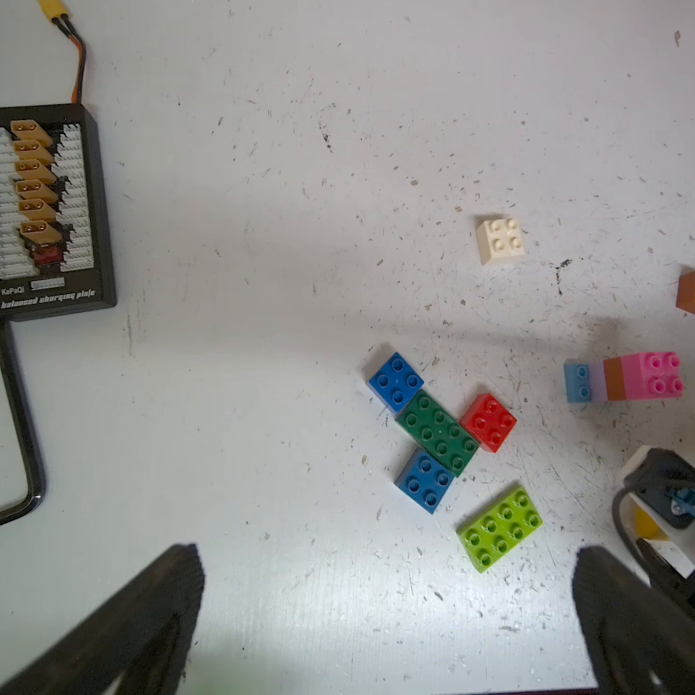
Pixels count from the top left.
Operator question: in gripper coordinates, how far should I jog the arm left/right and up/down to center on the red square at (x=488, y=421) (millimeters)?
right by 79 / down by 97
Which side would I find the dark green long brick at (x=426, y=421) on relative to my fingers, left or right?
right
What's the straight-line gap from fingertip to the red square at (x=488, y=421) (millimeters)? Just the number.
222
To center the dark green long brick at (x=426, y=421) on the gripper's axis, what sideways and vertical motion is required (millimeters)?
right by 30 / down by 96
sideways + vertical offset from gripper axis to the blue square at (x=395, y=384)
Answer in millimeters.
right by 6 / down by 68
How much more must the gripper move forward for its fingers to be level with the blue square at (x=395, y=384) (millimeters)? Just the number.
187
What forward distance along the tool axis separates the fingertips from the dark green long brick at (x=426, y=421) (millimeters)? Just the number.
182
